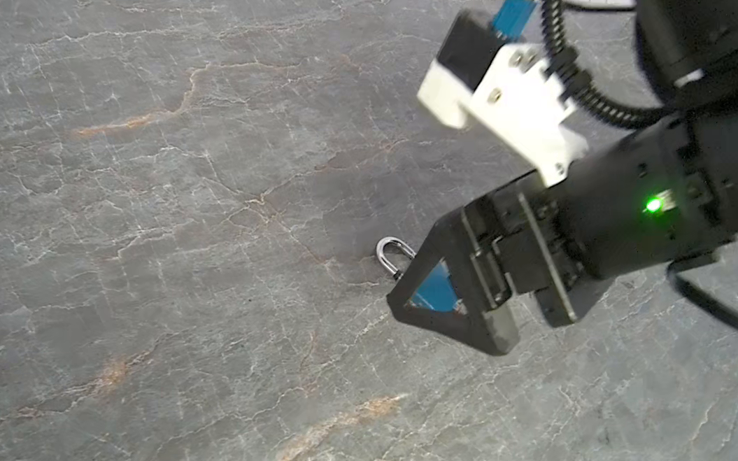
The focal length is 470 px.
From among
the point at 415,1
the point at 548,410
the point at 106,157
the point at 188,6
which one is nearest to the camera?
the point at 106,157

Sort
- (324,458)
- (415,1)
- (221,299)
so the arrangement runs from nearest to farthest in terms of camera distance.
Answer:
(324,458), (221,299), (415,1)

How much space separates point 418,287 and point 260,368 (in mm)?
111

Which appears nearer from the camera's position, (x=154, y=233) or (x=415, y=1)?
(x=154, y=233)

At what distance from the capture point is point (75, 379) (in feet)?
0.813

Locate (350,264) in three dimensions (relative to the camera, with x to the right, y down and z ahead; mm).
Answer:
(-15, 25, 351)

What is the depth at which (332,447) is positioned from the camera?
11.01 inches

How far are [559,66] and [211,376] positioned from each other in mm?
241

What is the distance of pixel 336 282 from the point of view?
1.113 ft

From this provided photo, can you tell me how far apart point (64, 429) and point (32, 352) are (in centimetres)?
4.7

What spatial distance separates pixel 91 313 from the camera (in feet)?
0.882

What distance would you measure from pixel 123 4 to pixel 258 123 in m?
0.149

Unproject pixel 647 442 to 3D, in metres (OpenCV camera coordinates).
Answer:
(0.211, 0.153, 0.365)

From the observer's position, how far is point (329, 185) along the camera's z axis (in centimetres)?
38.1

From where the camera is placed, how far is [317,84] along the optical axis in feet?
1.418

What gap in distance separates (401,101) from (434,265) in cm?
25.3

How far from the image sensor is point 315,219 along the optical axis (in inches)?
14.18

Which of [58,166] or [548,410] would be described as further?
[548,410]

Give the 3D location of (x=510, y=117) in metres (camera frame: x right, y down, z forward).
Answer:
(0.067, -0.050, 0.246)

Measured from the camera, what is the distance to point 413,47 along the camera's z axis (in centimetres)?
50.5

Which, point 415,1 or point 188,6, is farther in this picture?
point 415,1

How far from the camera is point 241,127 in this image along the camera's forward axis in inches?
14.93

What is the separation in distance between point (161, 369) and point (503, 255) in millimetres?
202
